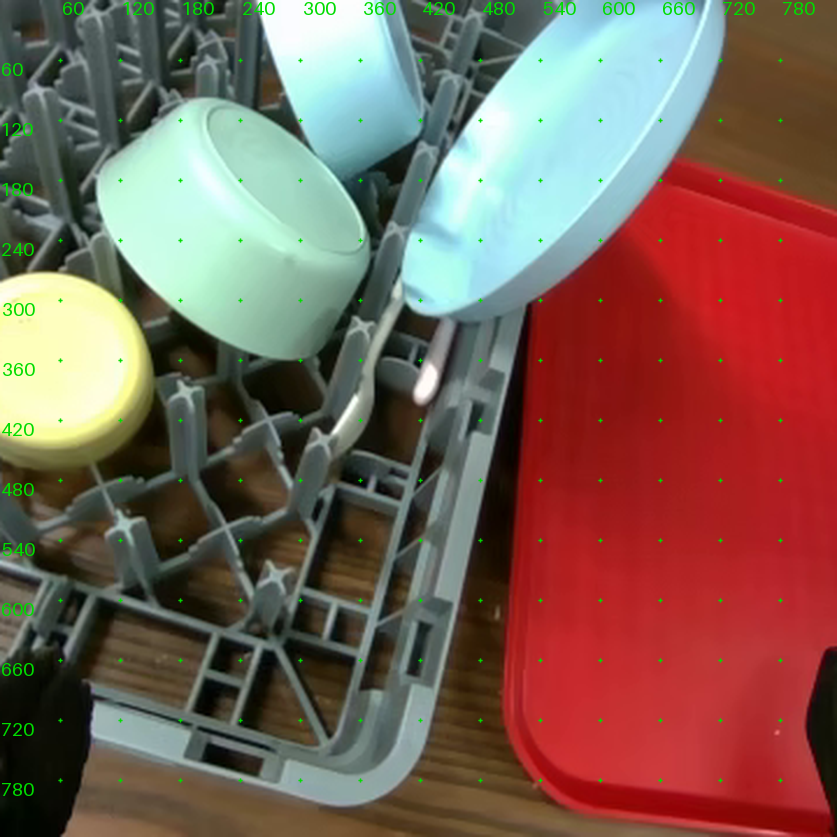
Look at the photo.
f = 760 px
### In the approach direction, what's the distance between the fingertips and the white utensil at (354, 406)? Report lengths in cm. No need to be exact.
23cm

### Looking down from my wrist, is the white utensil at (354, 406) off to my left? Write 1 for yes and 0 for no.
1

